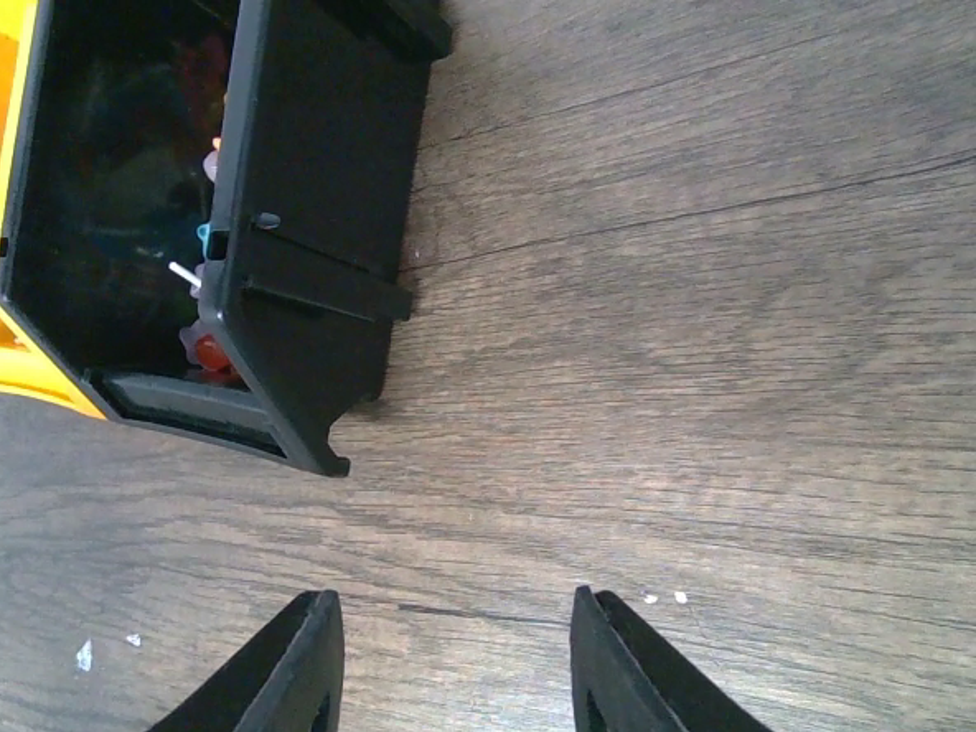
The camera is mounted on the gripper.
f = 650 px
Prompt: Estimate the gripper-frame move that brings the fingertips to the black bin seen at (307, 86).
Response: left by 1.5 in, then up by 2.9 in, then forward by 4.5 in

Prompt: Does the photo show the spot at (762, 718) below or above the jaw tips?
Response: below

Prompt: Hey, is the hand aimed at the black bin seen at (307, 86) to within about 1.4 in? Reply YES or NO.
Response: NO

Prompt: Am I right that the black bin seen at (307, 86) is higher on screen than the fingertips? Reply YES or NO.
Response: YES

